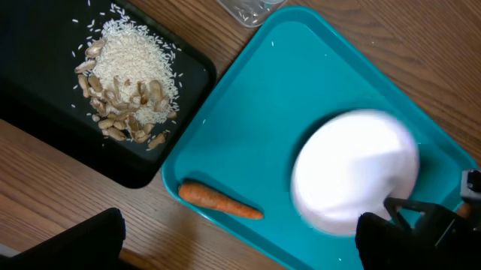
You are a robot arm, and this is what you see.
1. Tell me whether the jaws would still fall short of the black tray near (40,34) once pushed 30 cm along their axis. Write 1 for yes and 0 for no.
0
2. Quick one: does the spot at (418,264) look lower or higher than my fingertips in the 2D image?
lower
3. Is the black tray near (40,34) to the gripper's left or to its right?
left
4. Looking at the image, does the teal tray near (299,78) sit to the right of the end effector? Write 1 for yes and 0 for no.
1
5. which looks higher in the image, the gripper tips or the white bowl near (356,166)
the white bowl near (356,166)
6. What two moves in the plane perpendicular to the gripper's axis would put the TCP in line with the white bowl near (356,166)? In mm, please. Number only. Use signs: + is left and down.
[-168, 124]
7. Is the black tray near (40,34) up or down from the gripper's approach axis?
up
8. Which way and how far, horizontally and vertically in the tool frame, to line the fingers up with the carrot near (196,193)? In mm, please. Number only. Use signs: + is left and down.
[58, 135]
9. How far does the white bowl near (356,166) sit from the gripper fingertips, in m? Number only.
0.310
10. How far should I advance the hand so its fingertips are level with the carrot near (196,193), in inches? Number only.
7.1
